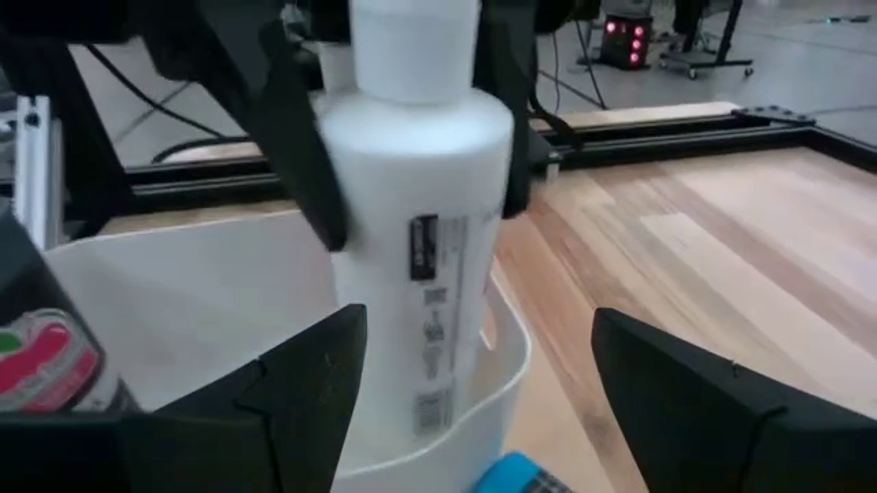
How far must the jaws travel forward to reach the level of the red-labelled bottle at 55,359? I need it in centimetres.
roughly 0.7 cm

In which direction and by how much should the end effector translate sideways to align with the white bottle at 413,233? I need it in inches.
left: 0.7 in

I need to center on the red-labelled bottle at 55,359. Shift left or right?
left

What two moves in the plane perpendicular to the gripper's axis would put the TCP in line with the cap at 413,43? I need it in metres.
left: 0.016 m, up: 0.063 m

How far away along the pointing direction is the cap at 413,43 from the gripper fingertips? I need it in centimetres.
roughly 0.6 cm

